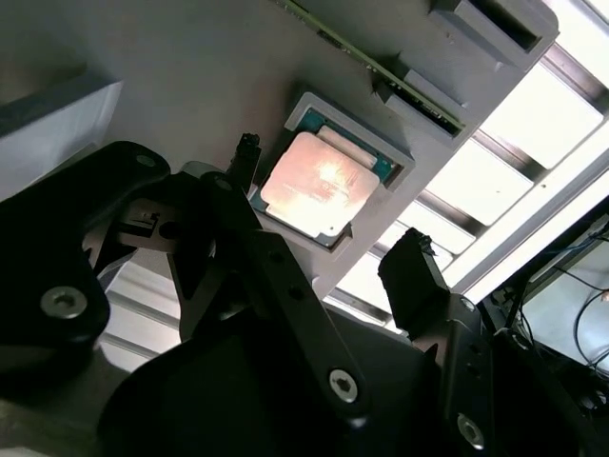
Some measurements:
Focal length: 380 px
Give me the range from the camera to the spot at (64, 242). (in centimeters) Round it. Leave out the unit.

7

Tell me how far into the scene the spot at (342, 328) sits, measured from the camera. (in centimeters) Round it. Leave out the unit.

8

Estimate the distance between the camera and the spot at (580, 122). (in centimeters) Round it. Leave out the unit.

17

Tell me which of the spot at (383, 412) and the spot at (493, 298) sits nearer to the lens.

spot at (383, 412)

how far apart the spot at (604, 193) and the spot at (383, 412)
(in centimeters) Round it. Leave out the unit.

19

